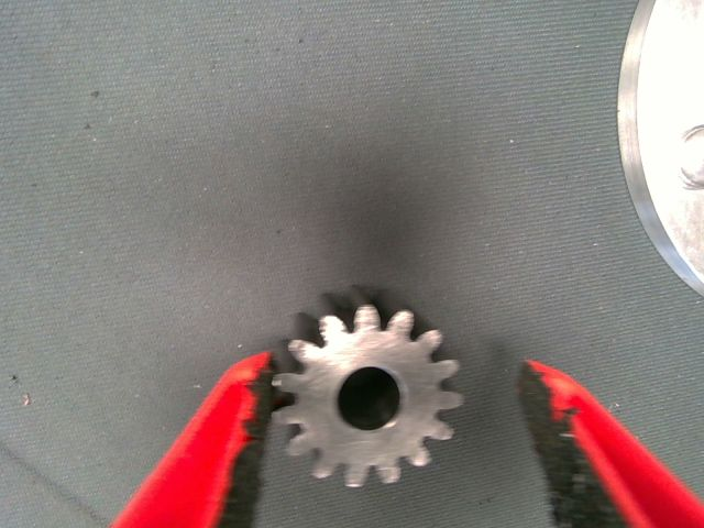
**What distance separates the spot at (410, 419) from the camera in m? Tell me briefly.**
From where the picture was taken, the spot at (410, 419) is about 0.104 m away.

**From this vantage point, how far off is the spot at (440, 295) in m? Tell me briefly.**
The spot at (440, 295) has a depth from the camera of 0.117 m.

**How far does the spot at (212, 293) lie from the point of view of this shot in m? Tell me briefly.**
The spot at (212, 293) lies at roughly 0.109 m from the camera.

**How far away from the viewer does the spot at (542, 163) sit in m? Tell me briefly.**
The distance between the lens and the spot at (542, 163) is 0.117 m.

